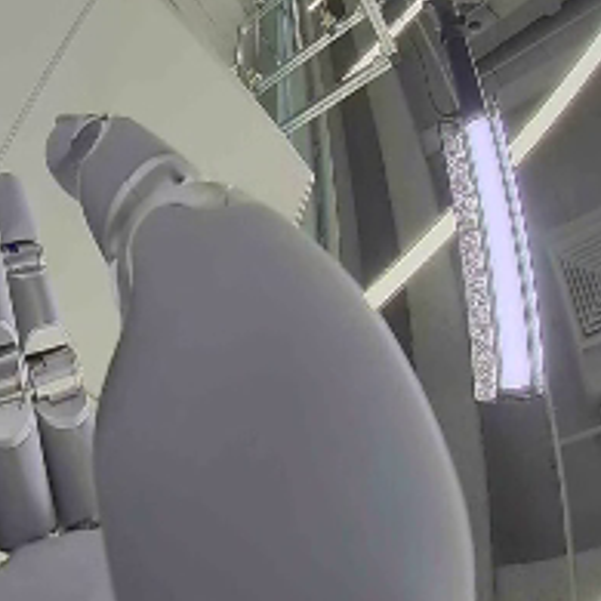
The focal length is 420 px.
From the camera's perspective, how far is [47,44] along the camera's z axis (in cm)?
82.0

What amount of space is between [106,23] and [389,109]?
96.48 inches

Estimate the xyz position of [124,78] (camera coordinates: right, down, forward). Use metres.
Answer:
(-0.446, -0.489, 0.987)

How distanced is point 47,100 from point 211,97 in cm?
50.8

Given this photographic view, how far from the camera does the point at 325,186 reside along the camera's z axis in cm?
280.8

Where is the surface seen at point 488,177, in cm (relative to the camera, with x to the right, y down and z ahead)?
(33.4, -16.0, 70.7)

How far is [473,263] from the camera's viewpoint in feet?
2.283

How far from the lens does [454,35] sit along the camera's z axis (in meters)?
0.723

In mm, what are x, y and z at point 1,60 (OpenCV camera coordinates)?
(-677, -478, 738)

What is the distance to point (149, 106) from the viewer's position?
105.2 centimetres

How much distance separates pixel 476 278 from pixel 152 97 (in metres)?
0.890

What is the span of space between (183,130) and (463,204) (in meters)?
0.798

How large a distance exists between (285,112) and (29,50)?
2300mm

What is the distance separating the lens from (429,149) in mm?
2790

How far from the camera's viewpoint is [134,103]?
101.3cm

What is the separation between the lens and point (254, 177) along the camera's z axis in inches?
53.86

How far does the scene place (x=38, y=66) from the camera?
0.811 meters
